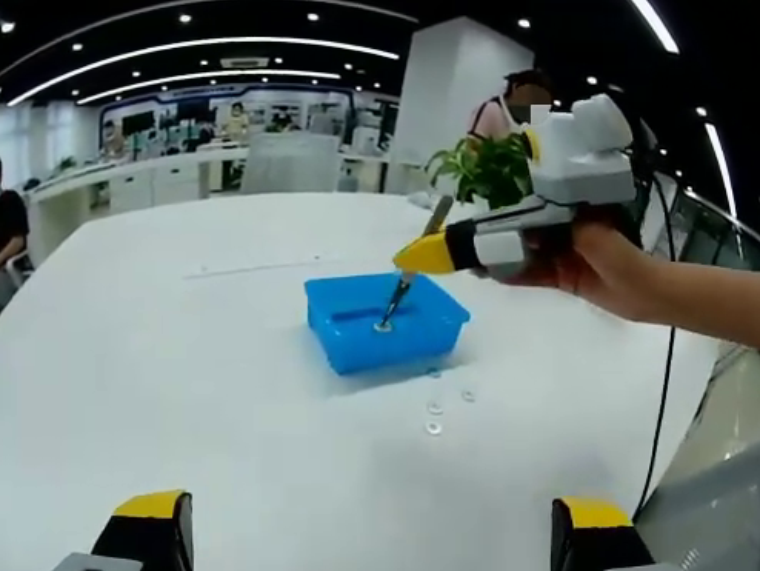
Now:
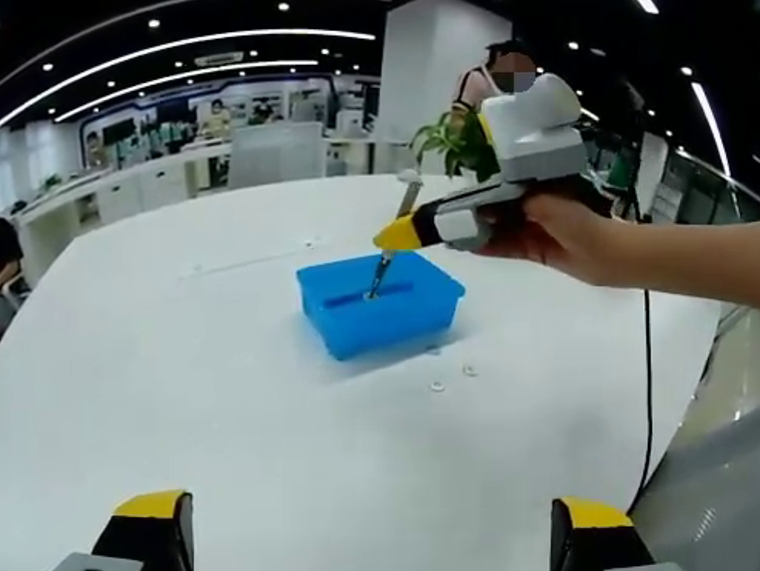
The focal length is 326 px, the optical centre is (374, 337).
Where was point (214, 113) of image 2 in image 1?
[233, 115]
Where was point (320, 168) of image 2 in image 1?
[332, 183]
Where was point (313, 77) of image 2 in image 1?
[333, 91]
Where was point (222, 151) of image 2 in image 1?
[237, 155]
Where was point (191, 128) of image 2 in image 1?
[209, 128]
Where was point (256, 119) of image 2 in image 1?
[274, 126]
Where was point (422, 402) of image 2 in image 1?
[421, 424]
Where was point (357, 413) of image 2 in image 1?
[356, 430]
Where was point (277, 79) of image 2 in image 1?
[299, 89]
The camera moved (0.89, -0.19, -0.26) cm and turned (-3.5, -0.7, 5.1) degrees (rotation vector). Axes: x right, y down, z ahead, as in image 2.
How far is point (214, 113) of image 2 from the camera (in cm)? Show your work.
Match in image 1: (233, 115)
Lens distortion: too large to triangulate
Estimated depth ≈ 366.8 cm
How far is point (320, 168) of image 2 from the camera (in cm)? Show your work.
Match in image 1: (332, 183)
Lens distortion: too large to triangulate
Estimated depth ≈ 134.1 cm
